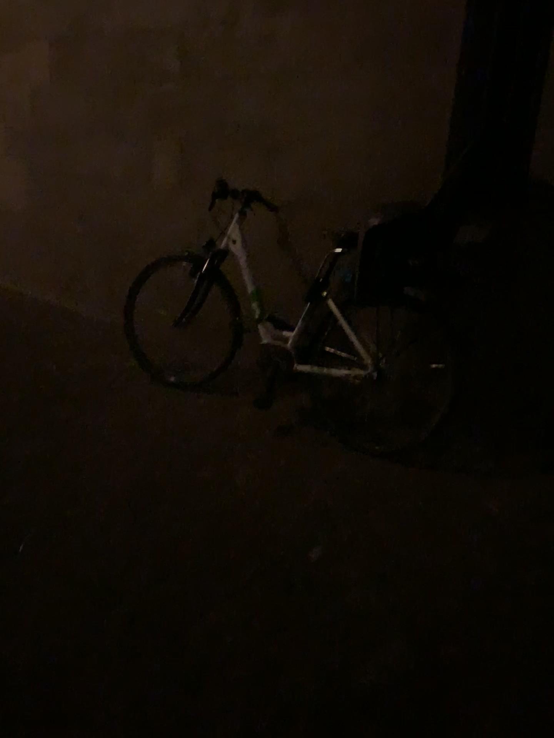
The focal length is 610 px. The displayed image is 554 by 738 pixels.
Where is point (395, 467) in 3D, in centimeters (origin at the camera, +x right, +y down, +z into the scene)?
(50, 45, 259)

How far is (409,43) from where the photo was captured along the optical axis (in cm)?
262

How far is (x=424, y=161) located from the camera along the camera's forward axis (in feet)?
8.90

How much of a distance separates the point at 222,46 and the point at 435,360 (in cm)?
201

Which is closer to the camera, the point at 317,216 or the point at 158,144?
the point at 317,216

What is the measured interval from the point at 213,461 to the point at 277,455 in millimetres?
274

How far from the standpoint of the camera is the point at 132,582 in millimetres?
1921

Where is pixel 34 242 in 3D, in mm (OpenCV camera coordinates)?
(-1837, -905, 4676)

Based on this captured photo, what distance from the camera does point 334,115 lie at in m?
2.91

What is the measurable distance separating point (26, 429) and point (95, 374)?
0.63 meters

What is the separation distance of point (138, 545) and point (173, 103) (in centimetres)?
254

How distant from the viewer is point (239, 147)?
3.29 meters

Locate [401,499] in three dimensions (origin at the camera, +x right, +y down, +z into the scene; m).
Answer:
(0.48, 0.53, 2.37)

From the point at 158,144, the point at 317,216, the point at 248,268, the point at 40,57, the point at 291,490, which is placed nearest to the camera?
the point at 291,490

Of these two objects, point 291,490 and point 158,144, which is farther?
point 158,144

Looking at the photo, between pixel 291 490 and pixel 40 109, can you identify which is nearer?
pixel 291 490

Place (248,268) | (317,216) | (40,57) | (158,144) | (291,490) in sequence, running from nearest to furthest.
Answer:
1. (291,490)
2. (317,216)
3. (248,268)
4. (158,144)
5. (40,57)

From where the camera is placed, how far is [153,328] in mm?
3947

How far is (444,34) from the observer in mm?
2529

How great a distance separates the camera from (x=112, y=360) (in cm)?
357

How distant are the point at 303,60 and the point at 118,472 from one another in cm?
210

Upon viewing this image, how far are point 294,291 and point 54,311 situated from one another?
80.8 inches

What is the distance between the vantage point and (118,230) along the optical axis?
405 centimetres
